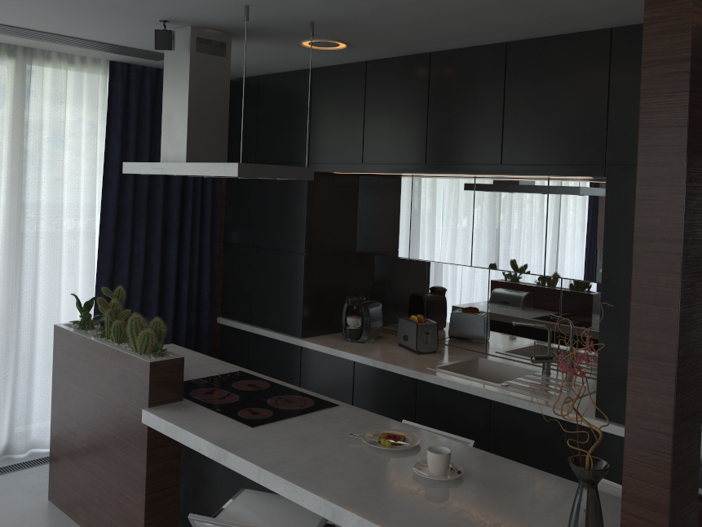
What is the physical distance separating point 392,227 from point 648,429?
3.27 metres

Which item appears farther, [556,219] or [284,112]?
[284,112]

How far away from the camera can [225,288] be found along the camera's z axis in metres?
5.43

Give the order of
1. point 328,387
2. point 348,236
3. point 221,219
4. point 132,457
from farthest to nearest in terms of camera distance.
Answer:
point 221,219, point 348,236, point 328,387, point 132,457

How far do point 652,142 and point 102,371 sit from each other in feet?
9.30

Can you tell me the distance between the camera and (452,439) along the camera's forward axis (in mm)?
3135

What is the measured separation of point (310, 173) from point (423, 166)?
2.88 feet

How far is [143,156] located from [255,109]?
85 centimetres

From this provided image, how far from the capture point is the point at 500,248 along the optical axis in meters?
4.26

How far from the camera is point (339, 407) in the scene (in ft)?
11.1

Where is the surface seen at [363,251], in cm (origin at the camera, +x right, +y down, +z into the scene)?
(9, -8, 506)

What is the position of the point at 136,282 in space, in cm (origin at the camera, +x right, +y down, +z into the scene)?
(-149, 13, 502)

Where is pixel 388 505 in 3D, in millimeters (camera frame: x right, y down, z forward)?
(120, 770, 2386)

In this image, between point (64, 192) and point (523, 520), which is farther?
point (64, 192)

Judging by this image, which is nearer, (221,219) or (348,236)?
(348,236)

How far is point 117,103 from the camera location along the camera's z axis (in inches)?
187

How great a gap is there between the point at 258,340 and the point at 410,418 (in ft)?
4.71

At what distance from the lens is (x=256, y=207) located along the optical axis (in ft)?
16.8

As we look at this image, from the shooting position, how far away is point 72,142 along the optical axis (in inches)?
184

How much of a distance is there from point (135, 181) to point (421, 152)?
6.86 ft

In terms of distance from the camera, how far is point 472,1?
2.86 metres

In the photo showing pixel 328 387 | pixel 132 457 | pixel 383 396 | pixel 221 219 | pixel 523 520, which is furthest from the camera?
pixel 221 219

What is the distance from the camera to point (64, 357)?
12.7 ft
